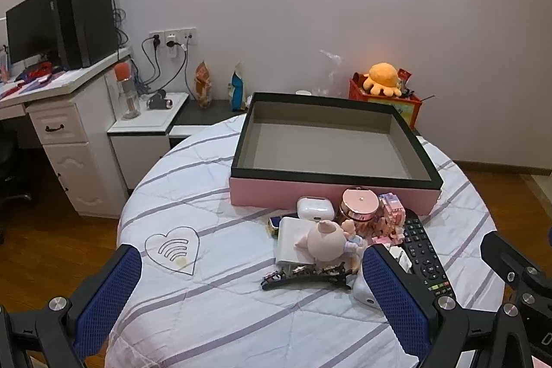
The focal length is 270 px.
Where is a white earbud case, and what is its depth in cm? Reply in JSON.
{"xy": [314, 207], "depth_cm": 29.4}
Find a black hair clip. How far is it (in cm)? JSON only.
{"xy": [306, 279], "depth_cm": 25.0}
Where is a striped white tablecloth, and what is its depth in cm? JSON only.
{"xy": [213, 317], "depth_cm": 22.5}
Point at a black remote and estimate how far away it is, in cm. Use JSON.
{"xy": [425, 257], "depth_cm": 25.2}
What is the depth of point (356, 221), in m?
0.28
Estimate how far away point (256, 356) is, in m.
0.19
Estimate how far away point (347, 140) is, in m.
0.47
